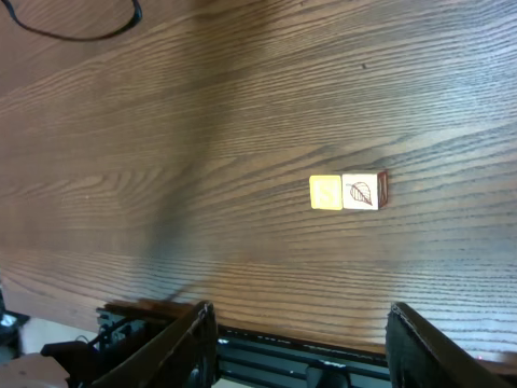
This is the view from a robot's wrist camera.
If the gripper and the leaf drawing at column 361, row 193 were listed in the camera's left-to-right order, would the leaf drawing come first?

no

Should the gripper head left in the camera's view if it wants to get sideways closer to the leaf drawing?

no

